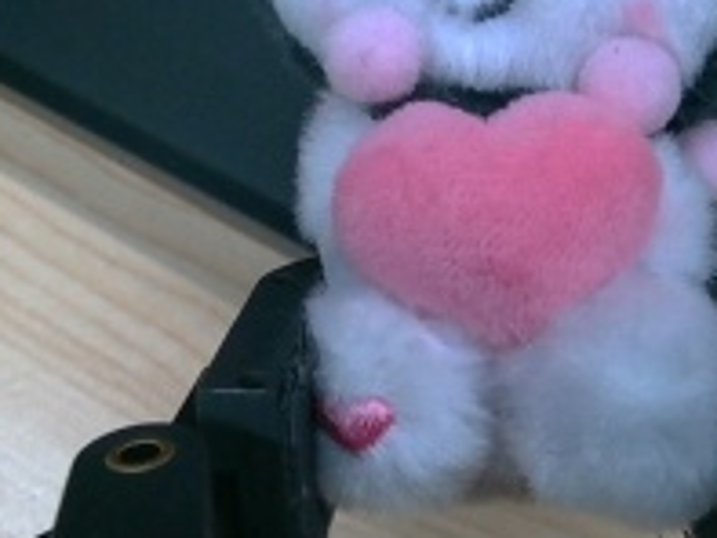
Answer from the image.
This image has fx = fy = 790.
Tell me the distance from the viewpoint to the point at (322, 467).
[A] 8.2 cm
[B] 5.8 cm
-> [A] 8.2 cm
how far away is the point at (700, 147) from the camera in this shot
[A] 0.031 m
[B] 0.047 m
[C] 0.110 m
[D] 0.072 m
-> [D] 0.072 m
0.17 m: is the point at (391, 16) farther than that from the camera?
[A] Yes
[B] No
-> [B] No
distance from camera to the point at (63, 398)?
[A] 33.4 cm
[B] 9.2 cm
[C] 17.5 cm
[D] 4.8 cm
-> [C] 17.5 cm
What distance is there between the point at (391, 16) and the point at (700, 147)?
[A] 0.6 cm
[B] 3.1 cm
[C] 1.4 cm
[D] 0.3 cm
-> [B] 3.1 cm
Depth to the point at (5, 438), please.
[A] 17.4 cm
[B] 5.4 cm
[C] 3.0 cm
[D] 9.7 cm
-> [A] 17.4 cm
